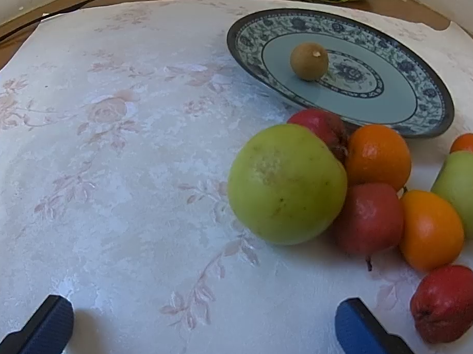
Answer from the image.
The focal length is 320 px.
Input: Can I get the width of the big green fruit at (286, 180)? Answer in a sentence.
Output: Measured across, the big green fruit at (286, 180) comes to 4.2 centimetres.
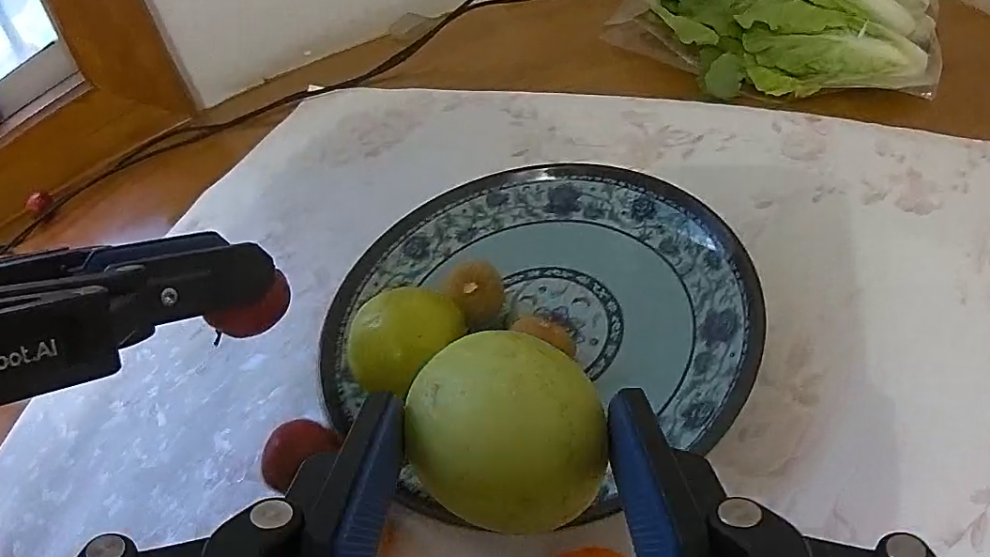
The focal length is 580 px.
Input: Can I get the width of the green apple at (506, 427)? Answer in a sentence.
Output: Measured across, the green apple at (506, 427) comes to 4.1 centimetres.
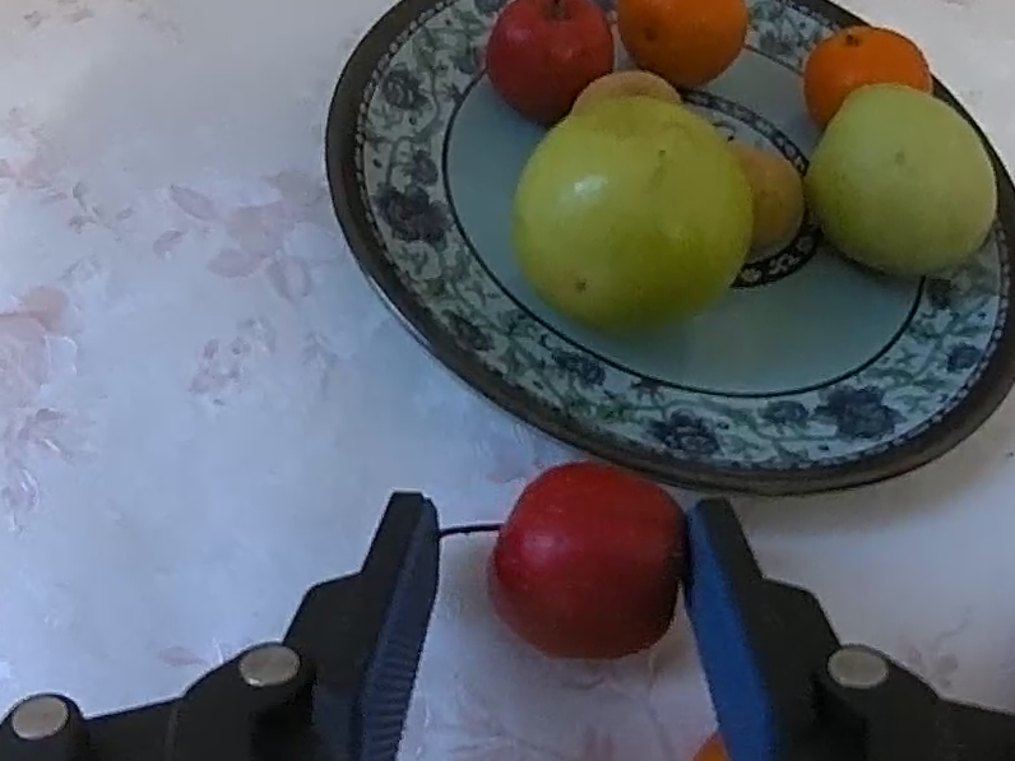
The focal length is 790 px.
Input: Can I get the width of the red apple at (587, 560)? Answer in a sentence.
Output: Measured across, the red apple at (587, 560) comes to 2.8 centimetres.
